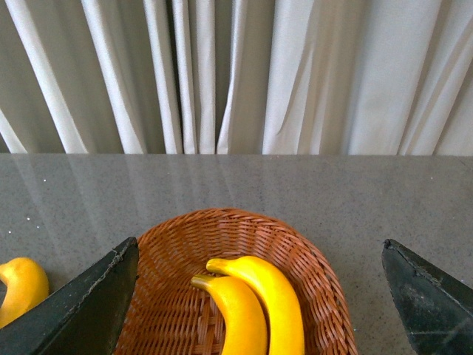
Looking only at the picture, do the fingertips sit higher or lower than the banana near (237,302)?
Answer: higher
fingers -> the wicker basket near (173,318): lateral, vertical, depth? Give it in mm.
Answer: left: 76 millimetres, down: 212 millimetres, forward: 120 millimetres
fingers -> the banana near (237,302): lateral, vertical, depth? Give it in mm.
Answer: left: 7 millimetres, down: 175 millimetres, forward: 112 millimetres
